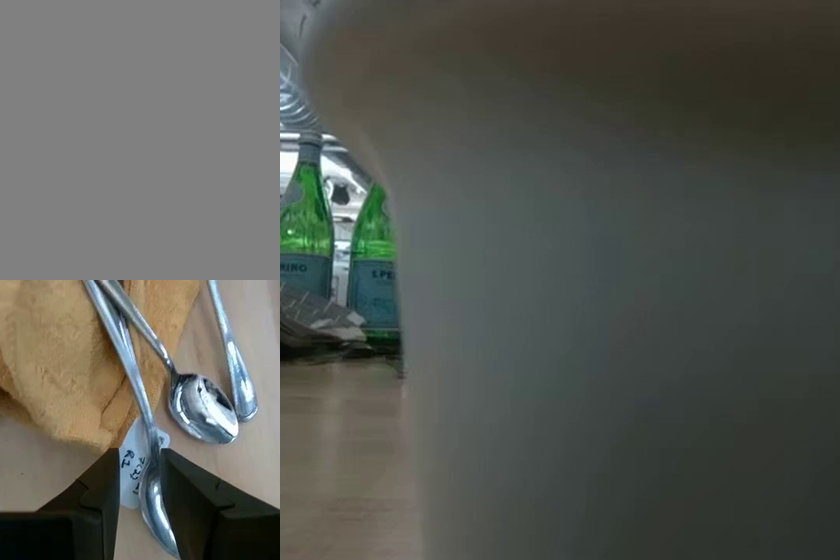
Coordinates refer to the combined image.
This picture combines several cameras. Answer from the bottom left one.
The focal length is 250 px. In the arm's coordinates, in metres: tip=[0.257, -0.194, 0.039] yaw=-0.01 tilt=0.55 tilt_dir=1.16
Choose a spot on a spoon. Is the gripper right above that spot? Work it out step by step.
Spoon: at (154, 443)
Going straight down, the gripper lands at: (116, 462)
Gap right in the image ≈ 0.023 m
Gap up in the image ≈ 0.010 m
Image right, in the arm's axes = (cos(yaw), sin(yaw)) = (cos(-0.01), sin(-0.01)) = (1.000, -0.010)
Image up, in the arm's axes = (-sin(yaw), cos(yaw)) = (0.010, 1.000)
Move = gap right × image right + gap up × image up = 0.023 × (1.000, -0.010) + 0.010 × (0.010, 1.000) = (0.023, 0.010) m
Target = tip + move = (0.257, -0.194) + (0.023, 0.010) = (0.280, -0.184) m
Distance to move = √(0.023² + 0.010²) = 0.025 m
Lined up (within 0.02 m)? 0.025 ≥ 0.02, so no
